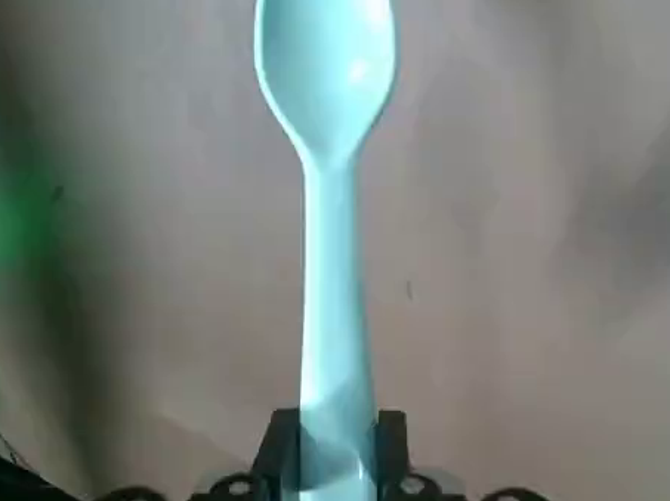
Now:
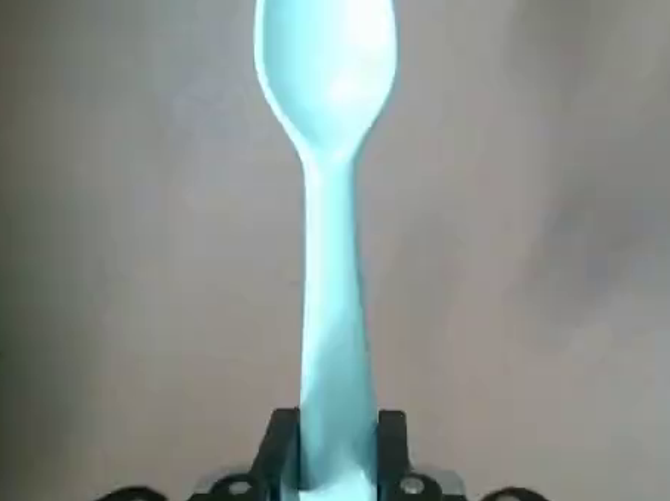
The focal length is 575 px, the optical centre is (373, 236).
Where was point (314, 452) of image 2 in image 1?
moved
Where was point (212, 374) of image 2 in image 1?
[261, 196]
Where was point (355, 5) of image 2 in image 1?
moved
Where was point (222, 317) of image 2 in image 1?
[256, 115]
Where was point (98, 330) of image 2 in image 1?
[131, 149]
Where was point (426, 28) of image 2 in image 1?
out of view
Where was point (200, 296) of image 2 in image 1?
[225, 88]
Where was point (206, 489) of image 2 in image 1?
on the gripper
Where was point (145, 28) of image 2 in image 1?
out of view
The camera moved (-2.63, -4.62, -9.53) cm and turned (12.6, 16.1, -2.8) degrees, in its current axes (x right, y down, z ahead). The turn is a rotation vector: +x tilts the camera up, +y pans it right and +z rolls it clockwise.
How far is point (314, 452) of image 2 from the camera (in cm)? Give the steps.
Same point in image 1: it moved, so can't triangulate
Estimated depth ≈ 14.0 cm
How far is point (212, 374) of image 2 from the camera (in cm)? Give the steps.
Same point in image 1: (261, 196)
Lens distortion: small
Without the rotation = (261, 196) rotated by (-12.6, -16.1, 2.8) degrees = (75, 316)
Shift in x = 75 − 212 = -137 px
Pixels from centre = 75 − 373 = -298 px
Depth = (focal length × move right − pixels from centre × move ahead) ÷ shift = (575 × (-2.63) − (-298) × (-9.53)) ÷ (-137) = (-1512.25 − 2839.94) ÷ (-137) = -4352.19 ÷ (-137) = 31.8 cm
